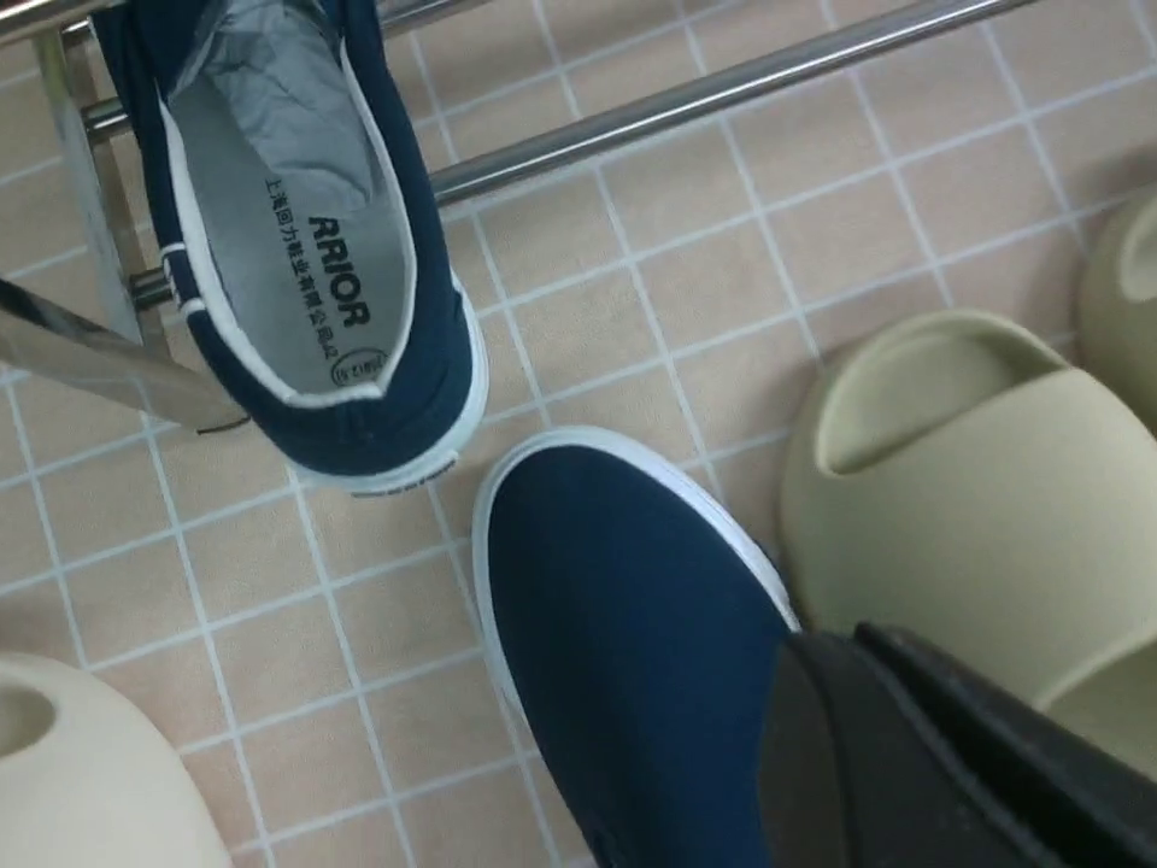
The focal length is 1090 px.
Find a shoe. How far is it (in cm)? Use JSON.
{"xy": [326, 311], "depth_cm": 29.2}
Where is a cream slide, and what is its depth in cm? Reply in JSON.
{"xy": [21, 773], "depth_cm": 35.5}
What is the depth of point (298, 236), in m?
0.296
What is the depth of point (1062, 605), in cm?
29.1
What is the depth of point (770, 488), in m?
0.377
